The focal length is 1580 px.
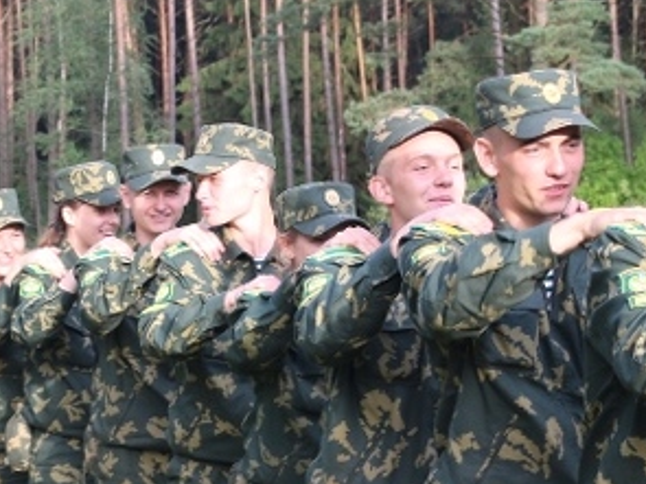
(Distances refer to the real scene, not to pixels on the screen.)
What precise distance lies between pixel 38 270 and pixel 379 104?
23.2m

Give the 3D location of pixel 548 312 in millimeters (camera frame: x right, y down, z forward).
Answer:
(540, 169, 3879)

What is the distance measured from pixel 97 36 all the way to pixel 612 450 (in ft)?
132

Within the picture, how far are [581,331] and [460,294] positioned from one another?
482 mm

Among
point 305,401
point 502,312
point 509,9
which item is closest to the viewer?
point 502,312

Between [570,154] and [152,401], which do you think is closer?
[570,154]

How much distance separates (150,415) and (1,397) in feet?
3.73

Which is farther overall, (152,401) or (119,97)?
(119,97)

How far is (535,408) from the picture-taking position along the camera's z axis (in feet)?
12.5

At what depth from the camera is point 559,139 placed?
385 cm

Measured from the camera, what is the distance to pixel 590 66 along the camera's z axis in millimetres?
25034

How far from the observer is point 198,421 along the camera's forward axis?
544 centimetres

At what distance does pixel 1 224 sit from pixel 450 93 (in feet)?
90.2

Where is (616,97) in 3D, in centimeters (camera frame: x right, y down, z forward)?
(660, -327, 3660)

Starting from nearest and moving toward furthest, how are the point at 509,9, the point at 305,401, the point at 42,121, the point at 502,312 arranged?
the point at 502,312 < the point at 305,401 < the point at 509,9 < the point at 42,121

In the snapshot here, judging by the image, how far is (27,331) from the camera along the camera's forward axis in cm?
600

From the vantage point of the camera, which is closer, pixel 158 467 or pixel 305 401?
pixel 305 401

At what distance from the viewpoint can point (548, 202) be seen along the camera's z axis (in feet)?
12.7

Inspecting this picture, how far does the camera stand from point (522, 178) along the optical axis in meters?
3.89

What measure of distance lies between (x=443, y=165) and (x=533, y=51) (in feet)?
70.9

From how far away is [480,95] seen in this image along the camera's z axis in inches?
159

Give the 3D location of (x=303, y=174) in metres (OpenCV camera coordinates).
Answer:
(-0.55, -1.87, 43.74)

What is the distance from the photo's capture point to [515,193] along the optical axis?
12.8 feet
